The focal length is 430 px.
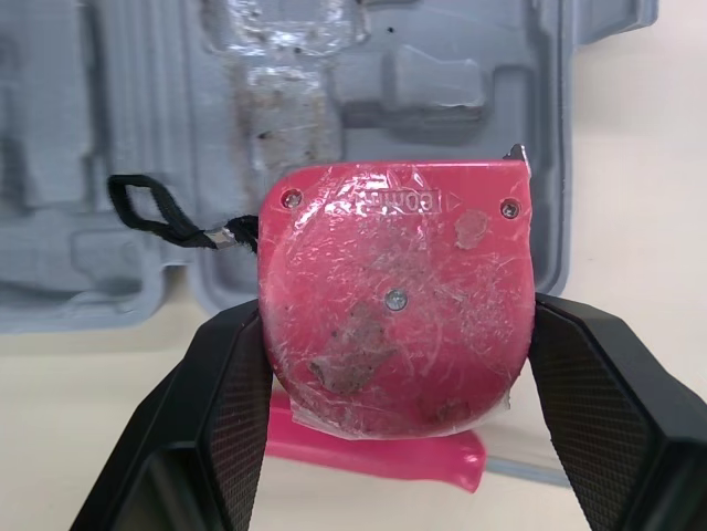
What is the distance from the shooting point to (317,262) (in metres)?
0.086

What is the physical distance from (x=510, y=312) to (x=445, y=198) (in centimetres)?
2.6

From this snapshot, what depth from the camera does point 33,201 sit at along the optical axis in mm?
143

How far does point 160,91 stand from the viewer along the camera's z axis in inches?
5.22

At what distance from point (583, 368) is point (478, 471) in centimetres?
8.3

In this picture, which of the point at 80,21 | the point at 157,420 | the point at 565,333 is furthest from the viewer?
the point at 80,21

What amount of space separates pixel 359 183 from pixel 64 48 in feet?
0.361

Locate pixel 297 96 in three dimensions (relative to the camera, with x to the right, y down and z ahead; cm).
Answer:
(-1.9, -5.5, 14.1)

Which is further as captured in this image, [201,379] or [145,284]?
[145,284]

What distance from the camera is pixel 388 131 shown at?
0.142 meters

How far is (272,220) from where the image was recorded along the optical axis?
8.7 cm

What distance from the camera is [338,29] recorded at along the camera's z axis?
0.139 meters

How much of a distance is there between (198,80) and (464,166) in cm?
9.6

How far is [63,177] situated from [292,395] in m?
0.106

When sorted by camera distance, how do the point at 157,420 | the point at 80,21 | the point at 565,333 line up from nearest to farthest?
the point at 157,420 < the point at 565,333 < the point at 80,21

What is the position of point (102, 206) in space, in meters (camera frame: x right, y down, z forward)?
(-0.082, -0.019, 0.139)

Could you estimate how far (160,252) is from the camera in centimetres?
13.5

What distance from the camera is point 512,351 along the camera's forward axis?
8.4 centimetres

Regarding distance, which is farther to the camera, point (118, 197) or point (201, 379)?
point (118, 197)

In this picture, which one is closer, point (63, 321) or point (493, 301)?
point (493, 301)

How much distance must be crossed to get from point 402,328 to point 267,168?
0.082 m

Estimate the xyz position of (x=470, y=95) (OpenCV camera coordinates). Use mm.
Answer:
(35, -53, 134)

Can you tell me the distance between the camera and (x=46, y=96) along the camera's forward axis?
0.429 ft
